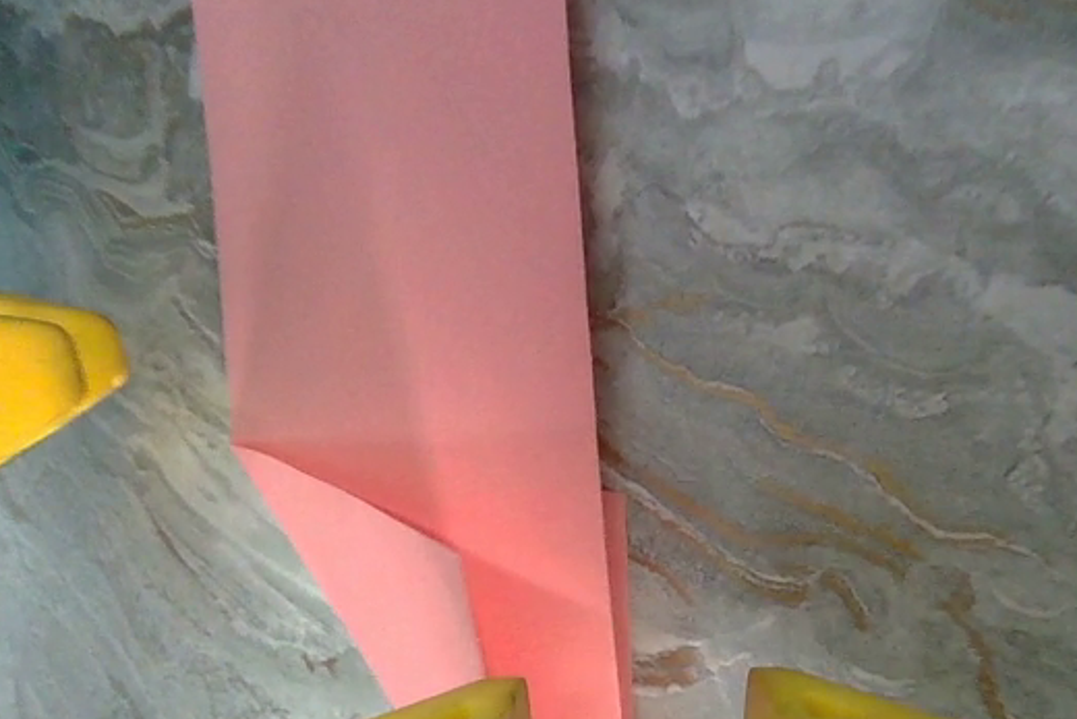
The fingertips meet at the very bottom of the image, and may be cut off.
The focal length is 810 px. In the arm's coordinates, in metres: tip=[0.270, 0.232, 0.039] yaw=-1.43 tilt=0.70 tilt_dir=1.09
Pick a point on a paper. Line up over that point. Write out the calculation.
Paper: pixel (386, 44)
Where the gripper would land: (736, 650)
Offset right in the image ≈ -0.062 m
Offset up in the image ≈ 0.096 m
Image right, in the arm's axes = (cos(yaw), sin(yaw)) = (cos(-1.43), sin(-1.43)) = (0.140, -0.990)
Image up, in the arm's axes = (-sin(yaw), cos(yaw)) = (0.990, 0.140)
Move = offset right * image right + offset up * image up = -0.062 * (0.140, -0.990) + 0.096 * (0.990, 0.140) = (0.086, 0.075) m
Goal = tip + move = (0.270, 0.232) + (0.086, 0.075) = (0.356, 0.307) m
Length of the move = sqrt(0.086^2 + 0.075^2) = 0.114 m
Lined up to begin with (within 0.02 m)? 0.114 >= 0.02, so no
